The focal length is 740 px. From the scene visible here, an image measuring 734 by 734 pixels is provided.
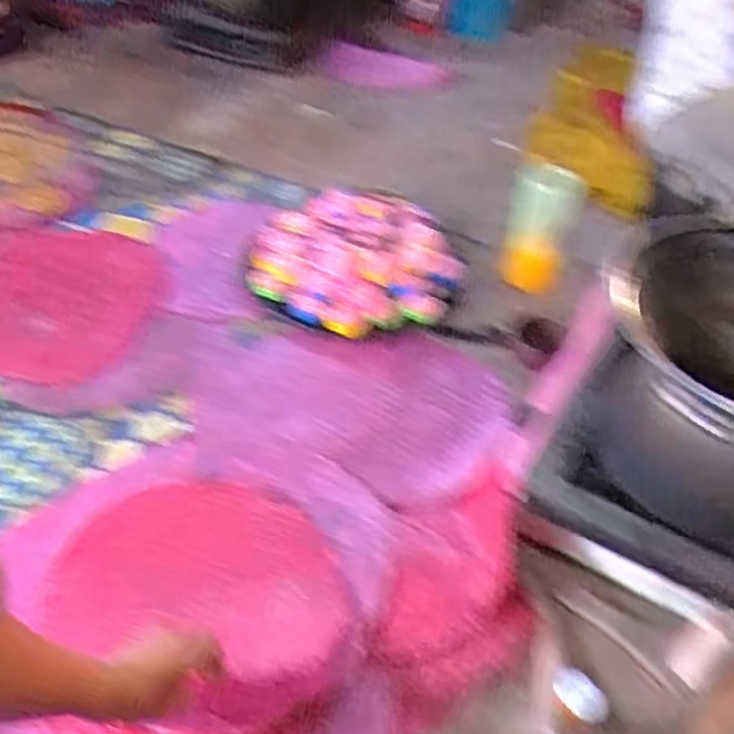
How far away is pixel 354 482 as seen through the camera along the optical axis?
3.231 feet

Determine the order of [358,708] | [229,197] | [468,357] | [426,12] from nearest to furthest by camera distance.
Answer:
1. [358,708]
2. [468,357]
3. [229,197]
4. [426,12]

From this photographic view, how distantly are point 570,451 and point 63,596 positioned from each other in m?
0.608

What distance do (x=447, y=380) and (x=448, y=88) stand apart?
1.080m

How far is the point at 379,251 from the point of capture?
1304mm

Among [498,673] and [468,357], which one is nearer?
[498,673]

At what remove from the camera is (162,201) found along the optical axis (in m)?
1.499

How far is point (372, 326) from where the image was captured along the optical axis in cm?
123.3

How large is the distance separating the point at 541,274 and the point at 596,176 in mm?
624

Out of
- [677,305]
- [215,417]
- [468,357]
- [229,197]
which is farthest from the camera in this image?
[229,197]

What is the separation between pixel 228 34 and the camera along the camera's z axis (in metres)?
1.873

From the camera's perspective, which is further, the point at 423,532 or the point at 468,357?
the point at 468,357

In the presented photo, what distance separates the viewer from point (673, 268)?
84.0 centimetres

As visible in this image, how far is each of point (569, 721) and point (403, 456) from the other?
1.305 ft

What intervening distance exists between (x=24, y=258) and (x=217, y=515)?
26.39 inches

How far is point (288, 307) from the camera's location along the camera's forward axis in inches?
47.93

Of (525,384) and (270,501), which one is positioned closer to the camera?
(270,501)

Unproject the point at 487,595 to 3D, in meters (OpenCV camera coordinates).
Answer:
(0.140, 0.264, 0.857)

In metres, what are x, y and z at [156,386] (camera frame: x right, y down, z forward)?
(-0.319, 0.029, 1.123)

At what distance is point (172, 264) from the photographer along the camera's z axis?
131.6 cm

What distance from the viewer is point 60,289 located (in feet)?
4.157

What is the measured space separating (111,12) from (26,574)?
1.743 metres

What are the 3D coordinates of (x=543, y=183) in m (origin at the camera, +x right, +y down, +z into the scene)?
(0.305, -0.317, 1.284)
